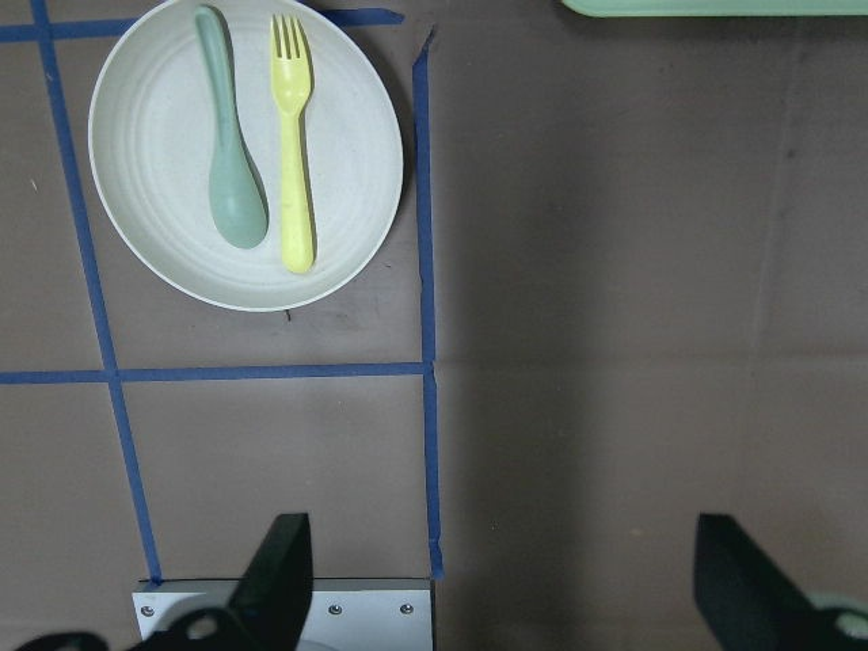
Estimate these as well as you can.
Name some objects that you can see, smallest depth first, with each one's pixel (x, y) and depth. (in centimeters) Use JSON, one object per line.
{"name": "yellow fork", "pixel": [290, 58], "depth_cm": 40.2}
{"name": "white plate", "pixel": [151, 126], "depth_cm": 42.2}
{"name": "green spoon", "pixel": [238, 206], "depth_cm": 43.2}
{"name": "white metal plate", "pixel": [345, 615], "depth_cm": 53.4}

